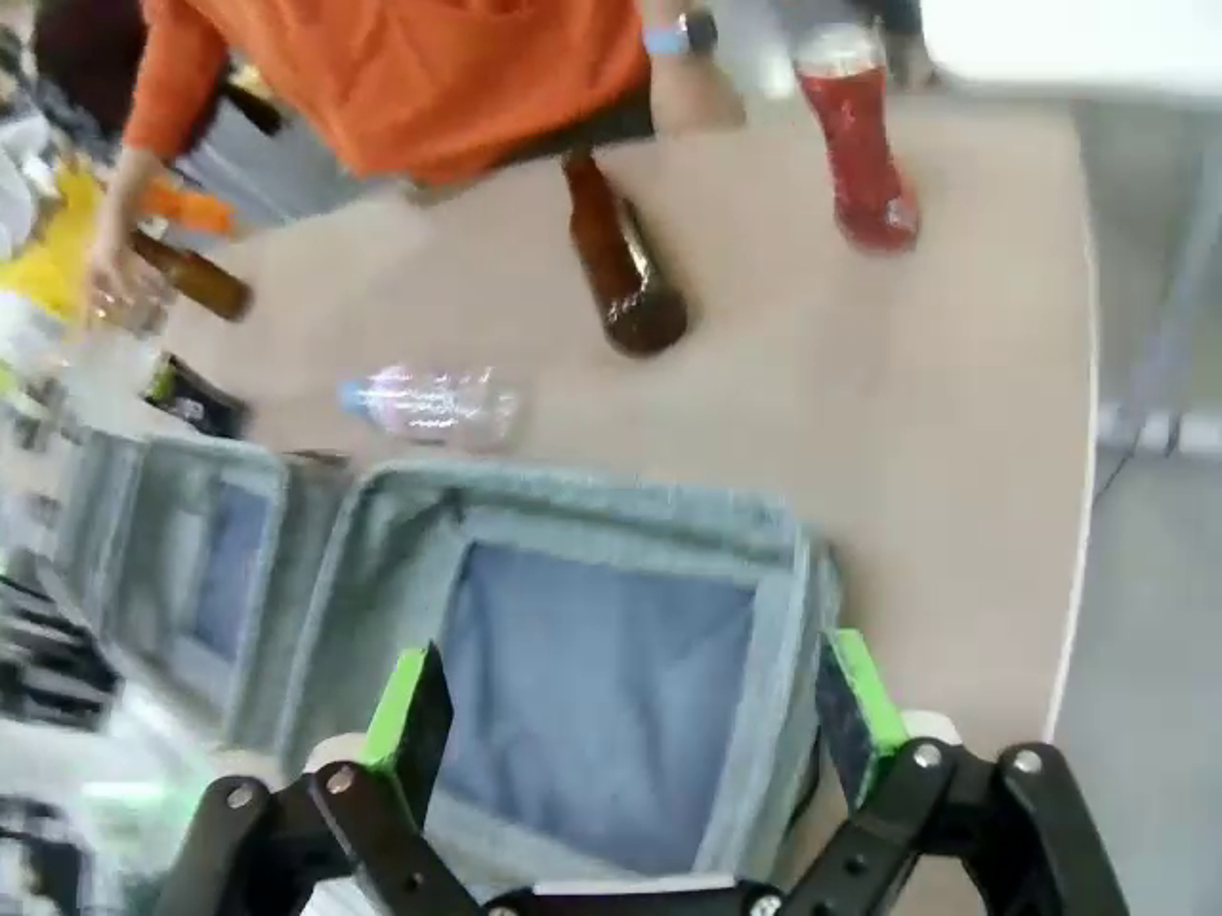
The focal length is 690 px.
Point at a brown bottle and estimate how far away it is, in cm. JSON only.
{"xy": [642, 310], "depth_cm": 40.4}
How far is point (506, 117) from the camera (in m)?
0.566
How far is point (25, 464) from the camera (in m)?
1.626
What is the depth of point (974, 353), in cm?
33.8
